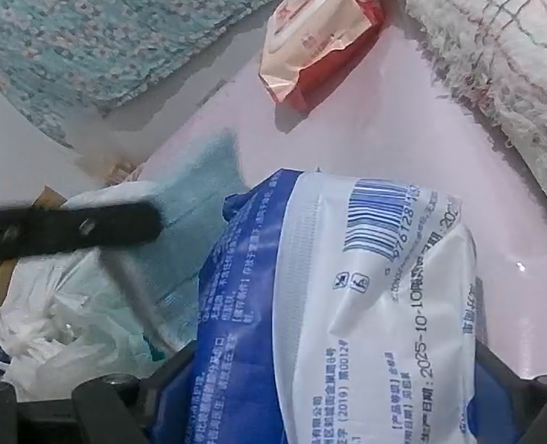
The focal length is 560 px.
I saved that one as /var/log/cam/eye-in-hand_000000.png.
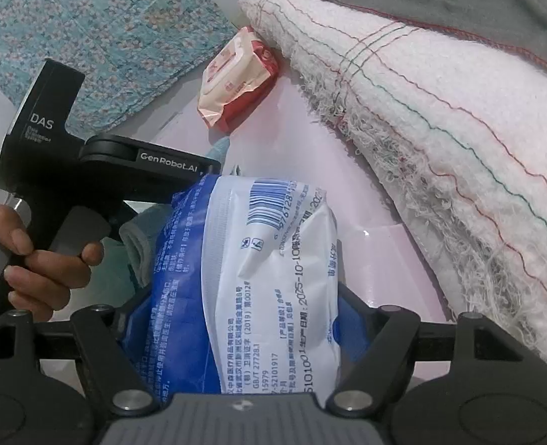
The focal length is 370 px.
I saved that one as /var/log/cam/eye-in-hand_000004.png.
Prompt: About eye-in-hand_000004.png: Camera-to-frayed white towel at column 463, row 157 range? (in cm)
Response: 15.0 centimetres

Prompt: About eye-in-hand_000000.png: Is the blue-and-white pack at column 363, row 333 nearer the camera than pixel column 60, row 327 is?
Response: yes

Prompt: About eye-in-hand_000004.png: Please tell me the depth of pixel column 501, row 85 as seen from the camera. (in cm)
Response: 15.9 centimetres

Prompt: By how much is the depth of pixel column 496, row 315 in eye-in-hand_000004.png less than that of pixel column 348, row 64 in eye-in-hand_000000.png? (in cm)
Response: 34.9 centimetres

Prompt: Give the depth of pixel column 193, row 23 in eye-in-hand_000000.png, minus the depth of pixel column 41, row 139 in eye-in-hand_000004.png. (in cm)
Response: 171.6 centimetres

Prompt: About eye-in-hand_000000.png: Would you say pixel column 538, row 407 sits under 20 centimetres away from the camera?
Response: yes

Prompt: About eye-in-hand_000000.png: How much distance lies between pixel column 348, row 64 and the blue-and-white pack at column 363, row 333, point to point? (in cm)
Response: 39.3 centimetres

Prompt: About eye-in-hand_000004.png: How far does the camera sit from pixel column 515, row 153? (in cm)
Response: 13.3 centimetres

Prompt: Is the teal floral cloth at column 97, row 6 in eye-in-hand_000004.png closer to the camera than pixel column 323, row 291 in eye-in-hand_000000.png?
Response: no

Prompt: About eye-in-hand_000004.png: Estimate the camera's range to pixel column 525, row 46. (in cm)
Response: 16.6 centimetres

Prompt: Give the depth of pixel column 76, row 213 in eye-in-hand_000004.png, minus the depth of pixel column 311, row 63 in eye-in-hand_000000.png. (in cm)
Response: -23.8 centimetres

